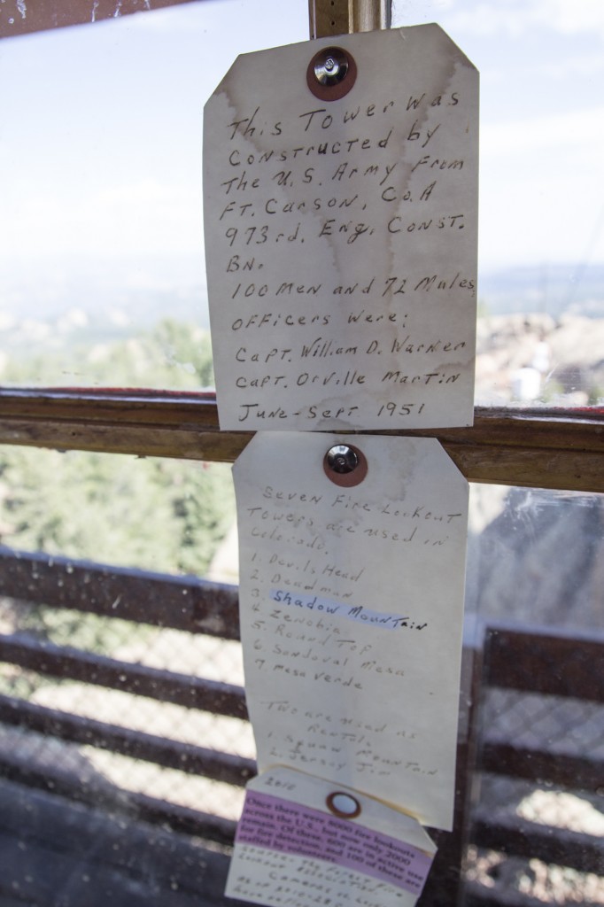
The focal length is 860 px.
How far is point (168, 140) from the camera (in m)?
0.27
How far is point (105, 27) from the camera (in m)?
0.27
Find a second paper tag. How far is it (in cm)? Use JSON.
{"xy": [353, 611], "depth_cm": 27.2}
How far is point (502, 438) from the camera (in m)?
0.25
